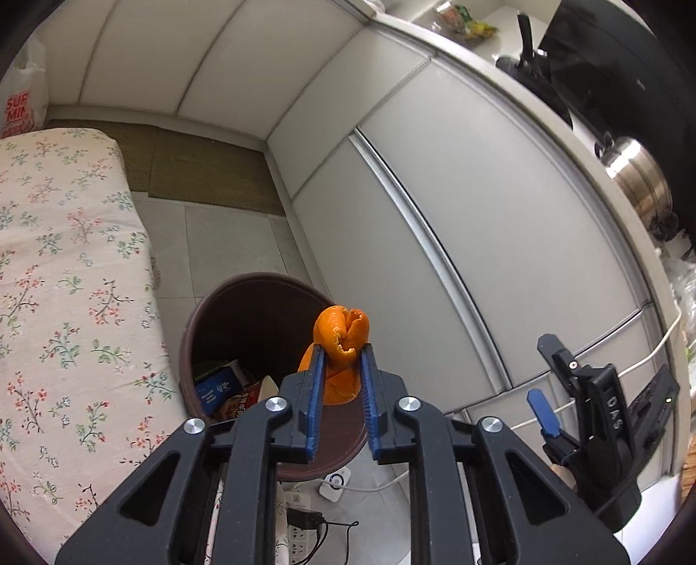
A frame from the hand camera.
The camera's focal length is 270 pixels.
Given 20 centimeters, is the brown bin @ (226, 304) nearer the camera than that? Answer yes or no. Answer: no
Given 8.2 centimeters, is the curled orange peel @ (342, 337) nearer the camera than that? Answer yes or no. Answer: no
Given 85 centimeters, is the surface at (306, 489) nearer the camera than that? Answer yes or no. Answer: yes
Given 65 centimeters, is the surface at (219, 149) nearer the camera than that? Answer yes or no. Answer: no
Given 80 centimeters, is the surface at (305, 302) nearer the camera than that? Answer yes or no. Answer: yes
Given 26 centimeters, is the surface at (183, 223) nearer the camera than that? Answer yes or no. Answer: no
